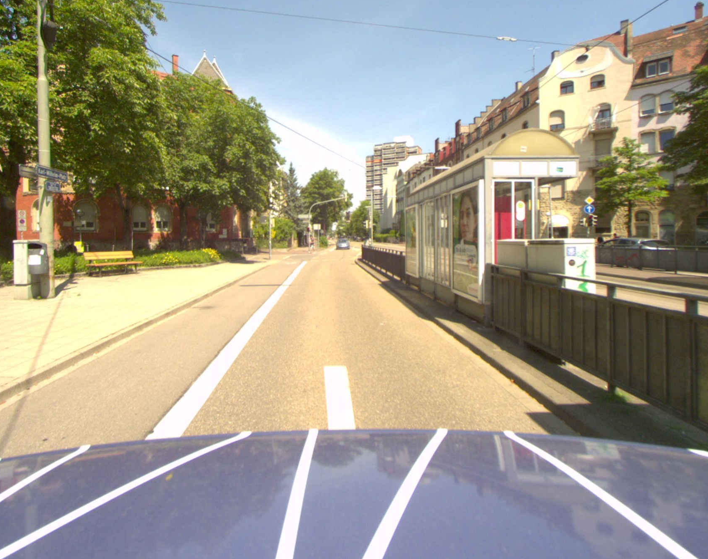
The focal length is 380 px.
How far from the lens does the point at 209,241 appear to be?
1450 inches

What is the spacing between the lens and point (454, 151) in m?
65.8

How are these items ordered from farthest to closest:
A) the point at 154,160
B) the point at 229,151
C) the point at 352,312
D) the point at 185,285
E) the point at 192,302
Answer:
the point at 229,151, the point at 154,160, the point at 185,285, the point at 192,302, the point at 352,312

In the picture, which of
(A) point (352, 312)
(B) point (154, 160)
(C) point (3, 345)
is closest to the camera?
(C) point (3, 345)

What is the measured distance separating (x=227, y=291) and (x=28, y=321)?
575 centimetres

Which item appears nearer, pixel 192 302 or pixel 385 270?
pixel 192 302

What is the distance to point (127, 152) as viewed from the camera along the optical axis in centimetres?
1393

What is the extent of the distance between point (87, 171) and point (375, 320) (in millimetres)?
18442

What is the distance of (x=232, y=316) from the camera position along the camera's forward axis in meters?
8.06

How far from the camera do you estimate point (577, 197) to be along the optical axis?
3926cm

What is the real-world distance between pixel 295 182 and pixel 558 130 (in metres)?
33.7

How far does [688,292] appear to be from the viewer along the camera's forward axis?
11582 millimetres

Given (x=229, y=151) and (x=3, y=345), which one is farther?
(x=229, y=151)

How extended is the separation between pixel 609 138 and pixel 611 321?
140 feet

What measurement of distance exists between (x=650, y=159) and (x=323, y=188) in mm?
39453

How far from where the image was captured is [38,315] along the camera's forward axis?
7.07m

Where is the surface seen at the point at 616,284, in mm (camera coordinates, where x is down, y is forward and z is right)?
(69, 13665, 8534)

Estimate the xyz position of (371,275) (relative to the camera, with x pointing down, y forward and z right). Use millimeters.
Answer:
(-194, 15367, 582)

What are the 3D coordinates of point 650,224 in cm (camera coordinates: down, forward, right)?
(-515, 3686, 2617)

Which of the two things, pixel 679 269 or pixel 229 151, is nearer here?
pixel 679 269

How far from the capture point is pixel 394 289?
1143 cm

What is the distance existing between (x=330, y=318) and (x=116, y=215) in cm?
3181

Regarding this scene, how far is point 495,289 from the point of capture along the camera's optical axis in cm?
562
